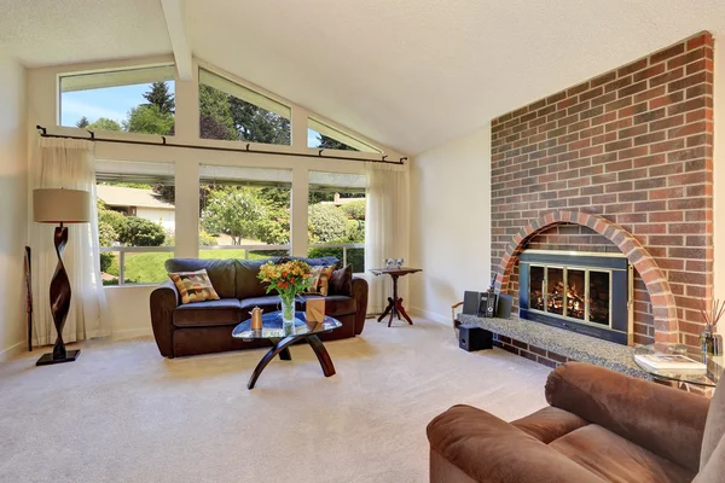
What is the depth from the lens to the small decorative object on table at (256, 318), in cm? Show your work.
Edges: (256, 306), (256, 330)
True size across the line of sight ≈ 19.1 cm
Apparent size = 330 − 306 = 24 px
Focal length ≈ 360 px
Distance = focal length × true size ÷ apparent size = 360 × 19.1 ÷ 24 = 286.5 cm
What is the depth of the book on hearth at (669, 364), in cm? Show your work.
Edges: (638, 365), (702, 362)
True size across the line of sight ≈ 34.5 cm
Apparent size = √((702 − 638)² + (365 − 362)²) = 64 px
Distance = focal length × true size ÷ apparent size = 360 × 34.5 ÷ 64 = 194.1 cm
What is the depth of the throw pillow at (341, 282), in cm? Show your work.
Edges: (349, 265), (349, 296)
True size across the line of sight ≈ 35.7 cm
Apparent size = 296 − 265 = 31 px
Distance = focal length × true size ÷ apparent size = 360 × 35.7 ÷ 31 = 414.6 cm
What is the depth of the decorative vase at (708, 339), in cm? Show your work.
Edges: (706, 325), (709, 354)
True size across the line of sight ≈ 16.3 cm
Apparent size = √((709 − 706)² + (354 − 325)²) = 29 px
Distance = focal length × true size ÷ apparent size = 360 × 16.3 ÷ 29 = 202.3 cm
